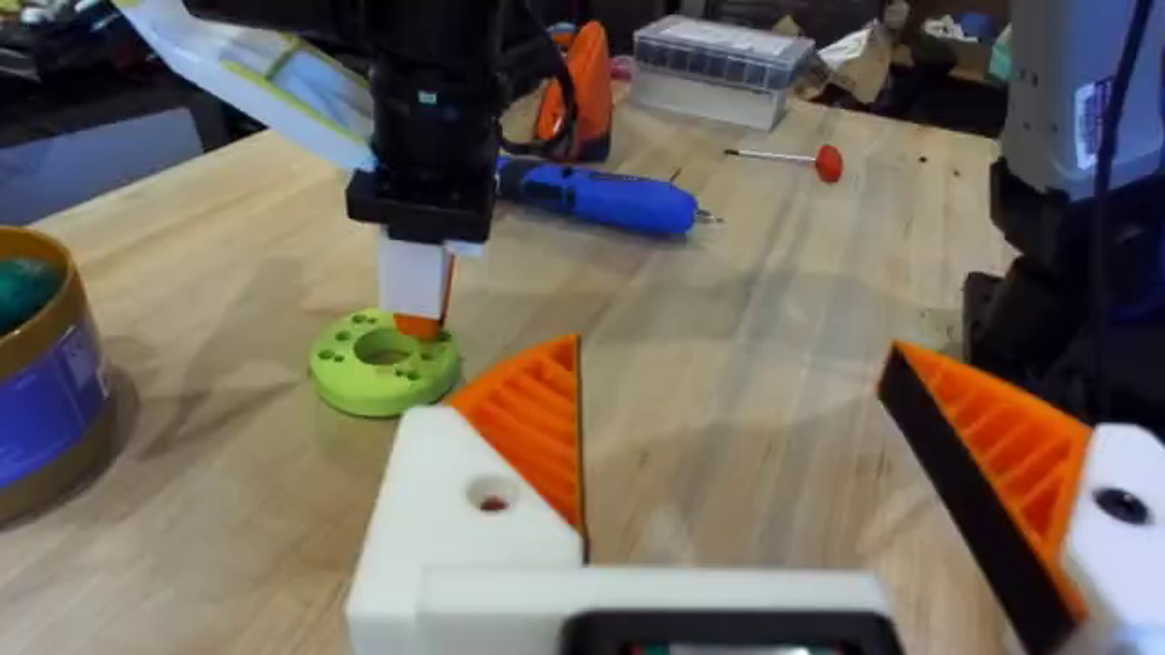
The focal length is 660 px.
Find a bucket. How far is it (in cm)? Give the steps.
Pixel: (55, 388)
Endpoints: (56, 242), (56, 499)
Apparent span = 499 - 242 = 257 px
Real span ≈ 12.8 cm
Depth = focal length · real span / apparent span = 660 · 12.8 / 257 = 32.9 cm
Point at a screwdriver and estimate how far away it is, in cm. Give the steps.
Pixel: (621, 201)
Endpoints: (602, 222), (610, 173)
Apparent span = √((610 - 602)² + (222 - 173)²) = 50 px
Real span ≈ 4.2 cm
Depth = focal length · real span / apparent span = 660 · 4.2 / 50 = 55.4 cm
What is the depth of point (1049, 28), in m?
0.310
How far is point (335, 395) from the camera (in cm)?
38.0
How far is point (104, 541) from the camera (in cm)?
31.3
